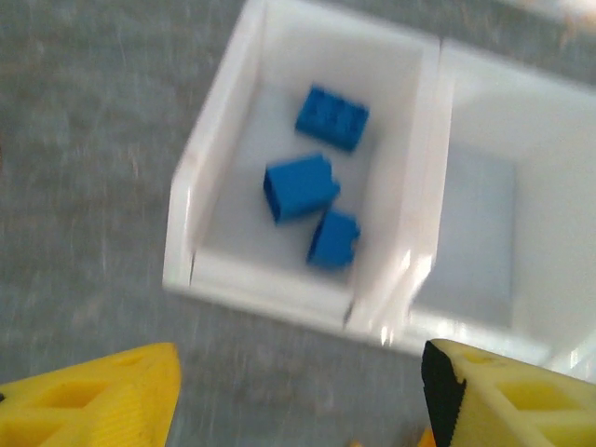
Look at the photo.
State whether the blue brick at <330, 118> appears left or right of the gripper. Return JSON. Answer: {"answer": "right"}
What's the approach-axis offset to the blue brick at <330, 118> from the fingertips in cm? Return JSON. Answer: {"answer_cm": 20.1}
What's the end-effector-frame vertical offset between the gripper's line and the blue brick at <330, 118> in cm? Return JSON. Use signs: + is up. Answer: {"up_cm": 2.6}
